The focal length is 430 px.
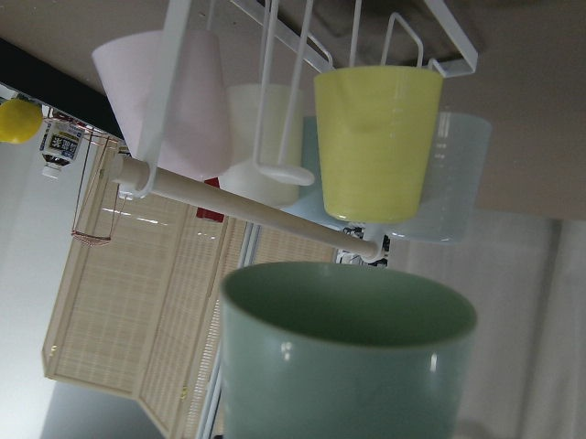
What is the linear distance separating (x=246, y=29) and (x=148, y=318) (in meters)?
1.730

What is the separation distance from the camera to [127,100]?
0.241m

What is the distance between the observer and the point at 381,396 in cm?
12.1

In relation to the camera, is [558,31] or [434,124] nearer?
[434,124]

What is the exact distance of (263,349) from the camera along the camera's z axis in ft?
0.429

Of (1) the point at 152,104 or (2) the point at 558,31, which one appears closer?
(1) the point at 152,104

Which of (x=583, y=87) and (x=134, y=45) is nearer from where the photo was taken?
(x=134, y=45)

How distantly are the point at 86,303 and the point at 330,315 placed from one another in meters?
1.953

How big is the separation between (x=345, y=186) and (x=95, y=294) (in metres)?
1.913

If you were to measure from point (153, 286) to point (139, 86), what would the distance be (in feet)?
5.874

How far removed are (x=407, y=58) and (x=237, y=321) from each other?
0.317 m

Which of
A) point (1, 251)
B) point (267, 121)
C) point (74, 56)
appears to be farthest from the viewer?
point (1, 251)

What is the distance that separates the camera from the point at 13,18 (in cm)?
44.5

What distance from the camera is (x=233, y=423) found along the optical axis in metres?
0.145

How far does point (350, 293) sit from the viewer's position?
0.201m

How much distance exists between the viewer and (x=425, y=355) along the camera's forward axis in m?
0.123

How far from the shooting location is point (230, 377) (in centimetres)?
14.5

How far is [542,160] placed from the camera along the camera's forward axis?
0.542 m

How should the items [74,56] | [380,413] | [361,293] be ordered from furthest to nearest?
1. [74,56]
2. [361,293]
3. [380,413]

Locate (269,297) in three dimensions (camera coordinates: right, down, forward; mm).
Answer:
(-11, 35, 194)

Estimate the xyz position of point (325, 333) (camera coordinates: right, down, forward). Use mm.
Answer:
(15, 53, 204)

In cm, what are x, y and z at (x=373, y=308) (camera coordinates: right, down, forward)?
(3.7, 4.0, 19.7)

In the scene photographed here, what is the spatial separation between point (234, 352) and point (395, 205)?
0.138 m
